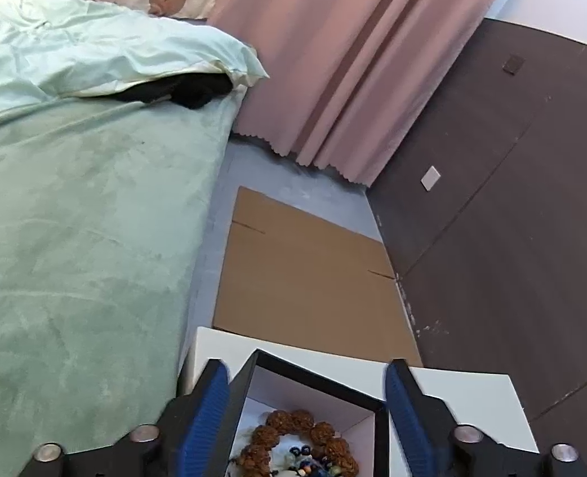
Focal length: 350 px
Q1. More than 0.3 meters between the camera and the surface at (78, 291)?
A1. nope

